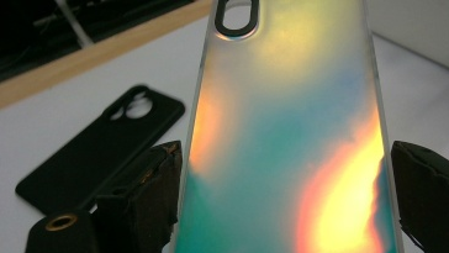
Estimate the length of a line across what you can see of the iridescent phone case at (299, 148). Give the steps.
True size ≈ 6.8 cm
Edge pixels: (190, 148), (387, 148)
Apparent size = 387 − 190 = 197 px
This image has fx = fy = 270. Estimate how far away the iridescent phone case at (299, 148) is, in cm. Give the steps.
Depth = focal length × true size / apparent size = 270 × 6.8 / 197 = 9.3 cm
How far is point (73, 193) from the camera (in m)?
0.236
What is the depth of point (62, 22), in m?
1.687
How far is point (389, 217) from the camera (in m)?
0.085
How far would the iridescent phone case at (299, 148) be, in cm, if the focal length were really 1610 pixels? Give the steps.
Depth = focal length × true size / apparent size = 1610 × 6.8 / 197 = 55.6 cm
